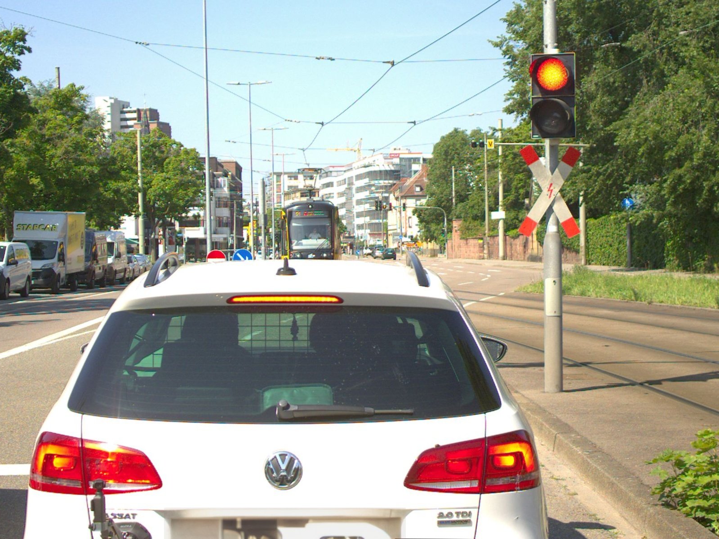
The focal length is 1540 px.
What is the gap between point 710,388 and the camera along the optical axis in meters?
14.3

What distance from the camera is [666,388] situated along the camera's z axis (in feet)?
47.0

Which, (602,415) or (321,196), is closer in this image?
(602,415)

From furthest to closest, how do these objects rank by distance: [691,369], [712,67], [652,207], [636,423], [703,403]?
[652,207] > [712,67] > [691,369] > [703,403] > [636,423]

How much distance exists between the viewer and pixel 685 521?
7758 mm

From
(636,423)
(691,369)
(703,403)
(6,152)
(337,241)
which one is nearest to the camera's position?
(636,423)

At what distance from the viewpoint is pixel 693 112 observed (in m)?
52.3

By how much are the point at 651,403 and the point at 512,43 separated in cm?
5123

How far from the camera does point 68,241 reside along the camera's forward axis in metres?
59.3

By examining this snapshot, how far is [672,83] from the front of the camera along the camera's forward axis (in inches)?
2189

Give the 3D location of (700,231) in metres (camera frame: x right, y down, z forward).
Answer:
(11.95, -1.32, 54.26)

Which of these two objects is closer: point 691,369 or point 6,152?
point 691,369

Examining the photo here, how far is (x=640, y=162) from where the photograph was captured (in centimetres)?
5963

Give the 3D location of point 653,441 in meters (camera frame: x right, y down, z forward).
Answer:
(1.99, 1.16, 10.48)

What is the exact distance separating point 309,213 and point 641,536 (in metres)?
59.6

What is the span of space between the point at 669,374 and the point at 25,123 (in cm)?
4338

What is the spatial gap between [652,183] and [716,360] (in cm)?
4838

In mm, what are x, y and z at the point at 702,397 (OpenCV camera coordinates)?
(2984, 1112, 13476)

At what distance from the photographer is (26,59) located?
182ft

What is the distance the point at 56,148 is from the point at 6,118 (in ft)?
32.5

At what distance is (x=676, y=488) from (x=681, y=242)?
53066 millimetres

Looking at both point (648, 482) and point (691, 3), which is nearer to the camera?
point (648, 482)

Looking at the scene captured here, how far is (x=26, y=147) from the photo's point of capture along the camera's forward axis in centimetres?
5468
